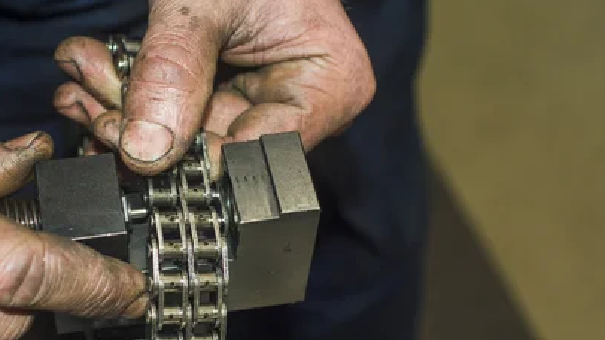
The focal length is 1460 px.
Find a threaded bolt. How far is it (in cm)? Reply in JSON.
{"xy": [18, 211], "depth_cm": 47.3}
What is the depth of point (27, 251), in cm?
43.5
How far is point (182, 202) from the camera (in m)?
0.471
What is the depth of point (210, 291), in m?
0.456
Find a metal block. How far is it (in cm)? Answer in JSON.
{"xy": [82, 211], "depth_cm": 45.6}
